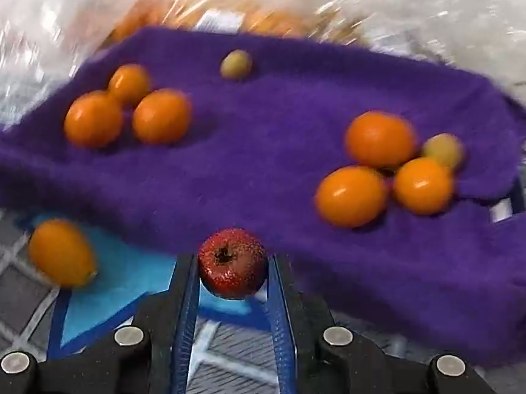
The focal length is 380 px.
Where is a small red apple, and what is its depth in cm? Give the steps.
Pixel: (232, 262)
Endpoints: (232, 228), (232, 299)
Size in the image = 299 - 228 = 71 px
True size ≈ 2.3 cm
Distance = focal length · true size / size in the image = 380 · 2.3 / 71 = 12.3 cm
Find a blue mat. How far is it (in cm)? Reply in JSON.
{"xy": [129, 273], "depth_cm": 18.6}
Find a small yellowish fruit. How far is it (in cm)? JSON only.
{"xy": [445, 150], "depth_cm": 20.2}
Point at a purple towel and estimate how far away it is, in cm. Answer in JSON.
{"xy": [287, 219], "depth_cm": 20.2}
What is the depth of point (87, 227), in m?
0.208
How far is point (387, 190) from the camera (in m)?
0.205
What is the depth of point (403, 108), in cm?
27.0
